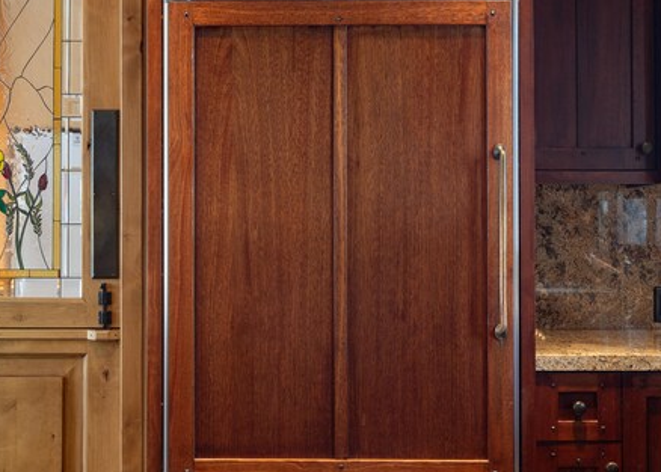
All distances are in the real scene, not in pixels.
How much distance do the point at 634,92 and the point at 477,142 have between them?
2.39 ft

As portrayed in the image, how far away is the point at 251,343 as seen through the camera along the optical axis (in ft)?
6.97

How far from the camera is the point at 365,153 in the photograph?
211 cm

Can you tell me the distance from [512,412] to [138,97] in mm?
1277

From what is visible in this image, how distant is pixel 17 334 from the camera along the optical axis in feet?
8.06

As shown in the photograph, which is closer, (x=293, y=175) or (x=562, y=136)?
(x=293, y=175)

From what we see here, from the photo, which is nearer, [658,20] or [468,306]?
[468,306]

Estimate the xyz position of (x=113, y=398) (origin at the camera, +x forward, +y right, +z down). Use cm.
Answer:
(248, -61, 46)

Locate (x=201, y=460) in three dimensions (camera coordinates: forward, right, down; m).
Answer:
(2.13, -0.31, 0.54)

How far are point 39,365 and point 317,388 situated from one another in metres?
0.86

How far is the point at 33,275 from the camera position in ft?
8.08

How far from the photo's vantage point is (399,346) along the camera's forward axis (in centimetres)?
213

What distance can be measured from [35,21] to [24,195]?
0.49 metres

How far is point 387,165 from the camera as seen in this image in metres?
2.11

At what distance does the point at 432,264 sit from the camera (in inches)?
83.5

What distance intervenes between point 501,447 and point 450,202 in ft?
1.96

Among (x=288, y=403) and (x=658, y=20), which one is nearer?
(x=288, y=403)

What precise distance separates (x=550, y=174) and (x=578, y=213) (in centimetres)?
32

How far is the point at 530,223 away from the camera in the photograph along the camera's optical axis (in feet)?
6.98

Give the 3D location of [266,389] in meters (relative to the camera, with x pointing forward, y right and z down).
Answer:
(2.13, -0.15, 0.37)

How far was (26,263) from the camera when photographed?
246cm
